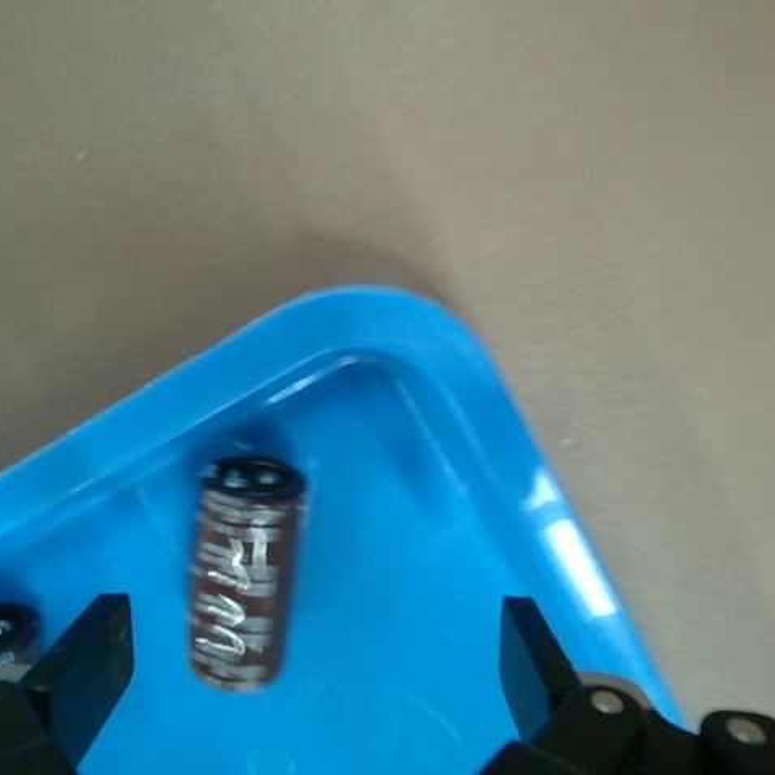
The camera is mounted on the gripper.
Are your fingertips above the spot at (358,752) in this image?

Yes

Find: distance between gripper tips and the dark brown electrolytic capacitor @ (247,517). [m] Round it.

About 0.04 m

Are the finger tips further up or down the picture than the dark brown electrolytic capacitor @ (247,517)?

Down

